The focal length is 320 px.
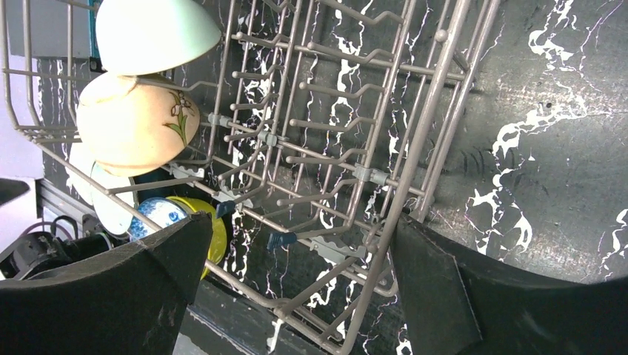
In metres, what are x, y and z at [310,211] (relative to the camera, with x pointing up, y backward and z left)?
(-0.034, -0.355, 0.004)

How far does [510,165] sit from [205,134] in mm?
347

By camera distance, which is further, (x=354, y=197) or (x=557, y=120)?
(x=354, y=197)

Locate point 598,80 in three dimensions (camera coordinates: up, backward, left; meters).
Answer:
(0.069, -0.218, -0.195)

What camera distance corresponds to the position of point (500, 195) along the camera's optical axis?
25.8 cm

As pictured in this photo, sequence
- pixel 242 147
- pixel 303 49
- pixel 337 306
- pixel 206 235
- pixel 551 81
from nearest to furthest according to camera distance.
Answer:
1. pixel 206 235
2. pixel 551 81
3. pixel 303 49
4. pixel 337 306
5. pixel 242 147

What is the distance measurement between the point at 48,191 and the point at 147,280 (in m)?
0.832

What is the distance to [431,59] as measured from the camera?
10.61 inches

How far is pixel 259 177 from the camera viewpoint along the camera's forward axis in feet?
1.241

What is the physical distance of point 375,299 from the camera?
32.9cm

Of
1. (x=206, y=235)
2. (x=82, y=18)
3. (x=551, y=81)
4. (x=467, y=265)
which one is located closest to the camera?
(x=467, y=265)

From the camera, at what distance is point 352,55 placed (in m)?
0.303

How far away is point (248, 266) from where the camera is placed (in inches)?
16.44

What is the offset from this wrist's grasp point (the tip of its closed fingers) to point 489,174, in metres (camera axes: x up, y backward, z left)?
(0.022, -0.111, -0.150)

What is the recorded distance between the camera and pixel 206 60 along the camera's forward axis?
406 mm

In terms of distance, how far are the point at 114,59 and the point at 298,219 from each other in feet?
0.786

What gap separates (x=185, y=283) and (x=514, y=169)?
0.815 ft

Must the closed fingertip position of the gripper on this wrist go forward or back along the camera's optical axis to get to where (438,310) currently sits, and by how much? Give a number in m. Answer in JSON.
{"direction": "back", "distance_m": 0.057}

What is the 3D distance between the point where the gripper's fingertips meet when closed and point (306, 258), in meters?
0.229

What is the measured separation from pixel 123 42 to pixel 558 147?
373mm

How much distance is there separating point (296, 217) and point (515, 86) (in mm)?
242

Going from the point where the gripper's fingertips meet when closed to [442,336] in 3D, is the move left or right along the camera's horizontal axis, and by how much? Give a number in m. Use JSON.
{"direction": "right", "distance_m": 0.044}

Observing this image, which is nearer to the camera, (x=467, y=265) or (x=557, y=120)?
(x=467, y=265)

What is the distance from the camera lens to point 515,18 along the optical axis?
0.236 metres

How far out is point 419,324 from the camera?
0.354 ft

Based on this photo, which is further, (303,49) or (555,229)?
(303,49)

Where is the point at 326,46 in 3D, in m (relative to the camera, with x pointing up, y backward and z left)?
(0.134, -0.318, -0.012)
